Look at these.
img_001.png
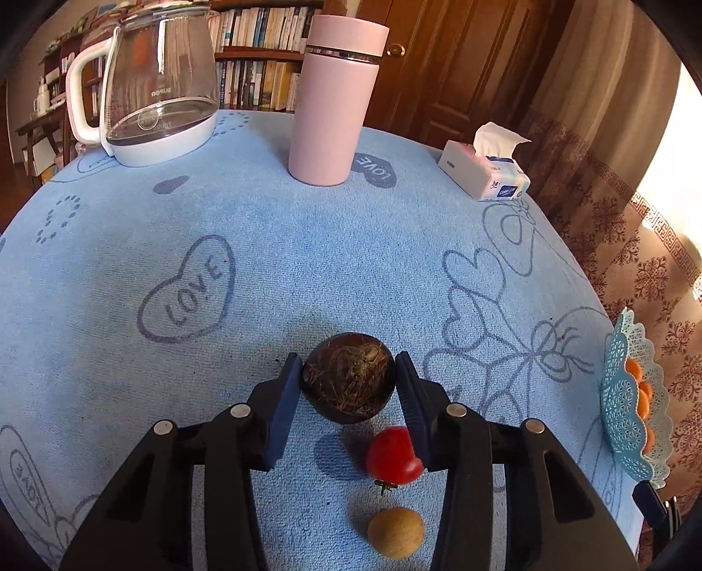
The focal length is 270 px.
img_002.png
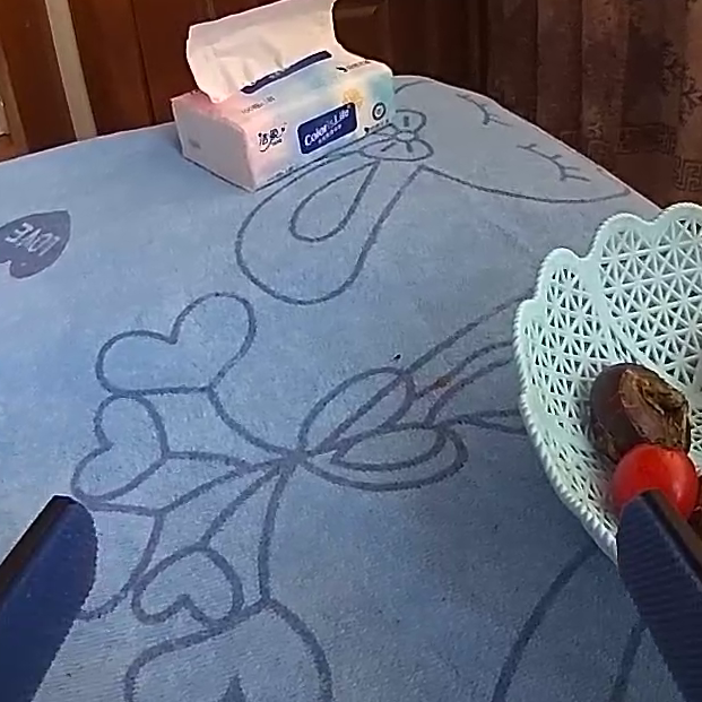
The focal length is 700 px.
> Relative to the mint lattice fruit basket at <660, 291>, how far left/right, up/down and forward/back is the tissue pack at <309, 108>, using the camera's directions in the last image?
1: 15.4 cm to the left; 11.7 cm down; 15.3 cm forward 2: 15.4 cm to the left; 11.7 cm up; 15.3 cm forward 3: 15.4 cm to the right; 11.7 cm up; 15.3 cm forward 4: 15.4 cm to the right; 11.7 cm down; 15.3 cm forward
2
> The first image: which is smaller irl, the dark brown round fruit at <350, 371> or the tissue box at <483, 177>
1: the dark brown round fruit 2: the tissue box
1
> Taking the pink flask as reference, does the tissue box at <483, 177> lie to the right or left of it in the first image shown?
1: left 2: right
2
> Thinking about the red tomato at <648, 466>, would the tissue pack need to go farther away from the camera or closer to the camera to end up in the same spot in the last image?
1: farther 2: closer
2
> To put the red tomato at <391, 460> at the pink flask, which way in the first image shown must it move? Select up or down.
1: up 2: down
1
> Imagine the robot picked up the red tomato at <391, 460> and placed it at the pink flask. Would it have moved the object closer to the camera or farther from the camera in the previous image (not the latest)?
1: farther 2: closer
1
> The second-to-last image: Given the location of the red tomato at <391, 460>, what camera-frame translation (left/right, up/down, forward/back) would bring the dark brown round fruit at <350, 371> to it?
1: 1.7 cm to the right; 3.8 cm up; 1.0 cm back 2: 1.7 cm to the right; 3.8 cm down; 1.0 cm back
2
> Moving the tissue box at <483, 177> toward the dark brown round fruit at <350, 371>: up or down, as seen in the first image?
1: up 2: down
2
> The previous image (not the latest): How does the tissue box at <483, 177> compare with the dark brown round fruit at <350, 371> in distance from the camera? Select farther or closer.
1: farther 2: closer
1
